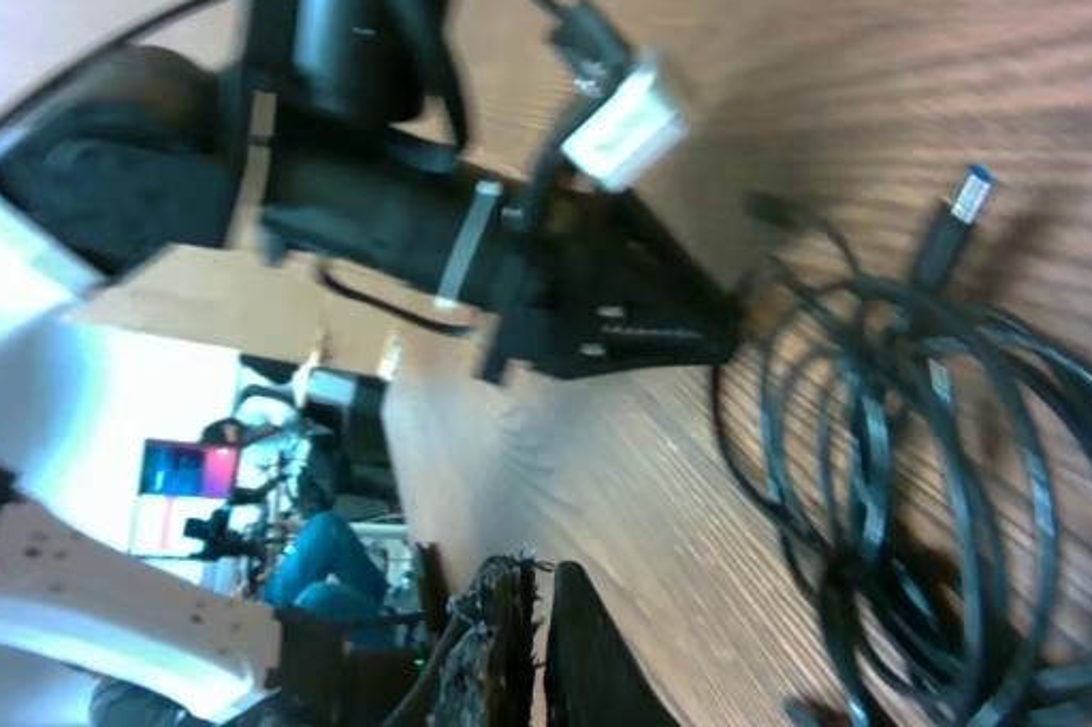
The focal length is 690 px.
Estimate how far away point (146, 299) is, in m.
0.897
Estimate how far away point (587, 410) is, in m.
0.433
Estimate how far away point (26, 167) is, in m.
0.229
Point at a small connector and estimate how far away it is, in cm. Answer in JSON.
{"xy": [954, 216], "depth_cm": 20.6}
